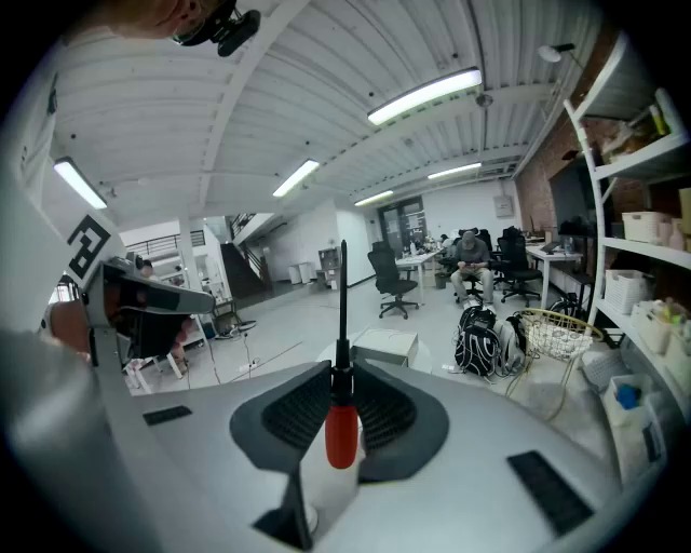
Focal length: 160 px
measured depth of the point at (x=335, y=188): 11.7 feet
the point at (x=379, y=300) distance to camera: 10.0 feet
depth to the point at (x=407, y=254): 10.2 feet
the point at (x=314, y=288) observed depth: 15.2 feet
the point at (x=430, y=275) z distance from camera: 10.7 feet
